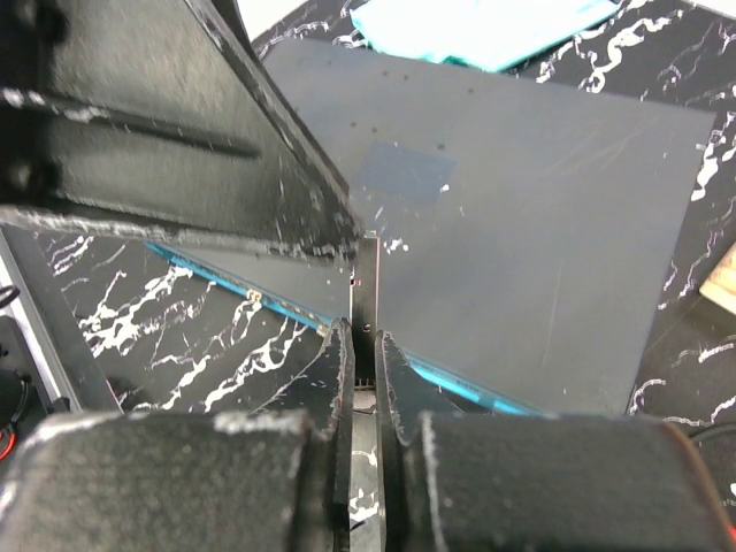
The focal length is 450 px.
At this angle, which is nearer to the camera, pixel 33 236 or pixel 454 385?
pixel 454 385

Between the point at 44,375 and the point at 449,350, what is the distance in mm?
389

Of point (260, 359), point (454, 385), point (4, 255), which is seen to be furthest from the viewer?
point (4, 255)

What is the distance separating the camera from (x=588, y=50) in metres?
0.473

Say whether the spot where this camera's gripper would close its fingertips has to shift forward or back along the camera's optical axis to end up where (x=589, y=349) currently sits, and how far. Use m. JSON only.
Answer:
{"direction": "forward", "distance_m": 0.152}

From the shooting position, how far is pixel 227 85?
0.313 ft

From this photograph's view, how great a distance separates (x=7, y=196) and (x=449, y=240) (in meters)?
0.301

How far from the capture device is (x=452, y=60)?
0.456 meters

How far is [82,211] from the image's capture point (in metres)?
0.098

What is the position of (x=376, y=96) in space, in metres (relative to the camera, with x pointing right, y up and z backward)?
(0.004, 0.183, -0.444)

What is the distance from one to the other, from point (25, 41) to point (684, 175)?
15.71 inches

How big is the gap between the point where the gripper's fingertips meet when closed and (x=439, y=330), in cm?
18.8

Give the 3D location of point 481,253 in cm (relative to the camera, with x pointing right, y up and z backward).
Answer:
(8.4, 2.1, -34.8)

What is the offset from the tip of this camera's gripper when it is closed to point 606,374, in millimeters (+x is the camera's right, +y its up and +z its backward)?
(155, -42, -143)

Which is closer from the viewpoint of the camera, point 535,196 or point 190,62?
point 190,62

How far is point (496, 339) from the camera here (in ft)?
1.042

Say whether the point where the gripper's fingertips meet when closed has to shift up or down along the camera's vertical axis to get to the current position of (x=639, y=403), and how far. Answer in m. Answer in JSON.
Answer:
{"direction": "down", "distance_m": 0.068}

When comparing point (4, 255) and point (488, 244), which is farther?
point (4, 255)

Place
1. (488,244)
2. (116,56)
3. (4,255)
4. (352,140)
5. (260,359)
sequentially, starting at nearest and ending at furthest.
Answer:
(116,56), (488,244), (260,359), (352,140), (4,255)

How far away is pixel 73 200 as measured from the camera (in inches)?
3.92

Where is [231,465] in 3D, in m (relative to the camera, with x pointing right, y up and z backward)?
(-0.011, -0.015, -0.036)

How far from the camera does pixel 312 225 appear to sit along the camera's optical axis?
11.0 cm

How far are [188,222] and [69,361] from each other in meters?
0.426

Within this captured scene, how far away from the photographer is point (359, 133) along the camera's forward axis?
427 millimetres

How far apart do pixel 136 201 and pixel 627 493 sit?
4.17 inches

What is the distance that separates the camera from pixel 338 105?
450 millimetres

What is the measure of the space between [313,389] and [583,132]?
0.371 m
